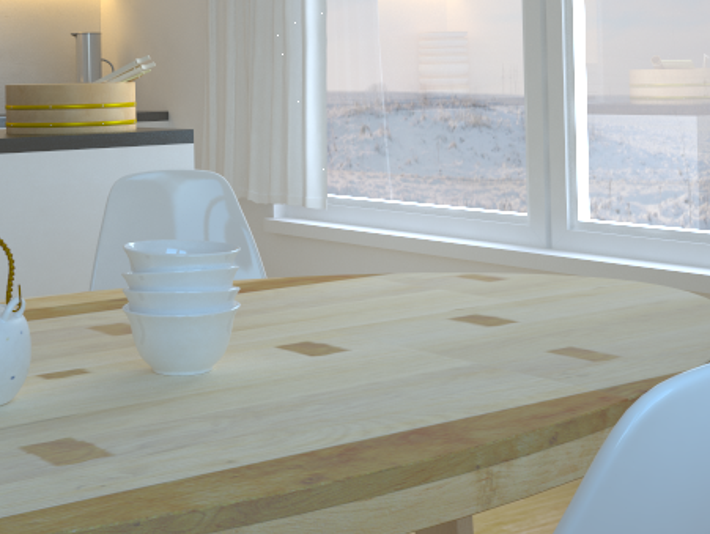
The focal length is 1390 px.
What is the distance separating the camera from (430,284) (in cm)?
251

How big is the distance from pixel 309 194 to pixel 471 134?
703 mm

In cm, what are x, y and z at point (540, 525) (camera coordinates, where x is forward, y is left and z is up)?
(354, -44, -61)

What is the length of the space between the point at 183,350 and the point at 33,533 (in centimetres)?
58

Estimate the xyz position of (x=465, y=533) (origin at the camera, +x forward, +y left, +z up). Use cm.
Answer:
(222, -16, -40)

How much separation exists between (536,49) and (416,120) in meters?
0.64

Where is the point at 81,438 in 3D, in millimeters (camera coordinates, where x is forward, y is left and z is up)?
(1482, 287, -178)

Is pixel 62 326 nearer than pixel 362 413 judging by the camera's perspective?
No

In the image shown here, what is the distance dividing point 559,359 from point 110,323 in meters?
0.69

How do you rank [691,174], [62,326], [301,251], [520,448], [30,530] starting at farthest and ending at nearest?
[301,251], [691,174], [62,326], [520,448], [30,530]

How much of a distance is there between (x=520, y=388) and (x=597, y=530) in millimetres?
733

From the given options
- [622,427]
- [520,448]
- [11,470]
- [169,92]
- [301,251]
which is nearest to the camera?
[622,427]

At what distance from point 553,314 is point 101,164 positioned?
6.12 feet

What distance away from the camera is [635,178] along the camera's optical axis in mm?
4159

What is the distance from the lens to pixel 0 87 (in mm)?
6062

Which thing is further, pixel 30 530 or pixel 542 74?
pixel 542 74

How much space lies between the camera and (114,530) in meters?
1.21

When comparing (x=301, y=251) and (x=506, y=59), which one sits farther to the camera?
(x=301, y=251)

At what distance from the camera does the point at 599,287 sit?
2455 mm

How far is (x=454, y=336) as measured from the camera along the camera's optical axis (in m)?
2.03

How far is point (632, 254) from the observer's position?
416 centimetres

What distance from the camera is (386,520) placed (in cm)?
138

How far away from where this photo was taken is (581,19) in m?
4.24
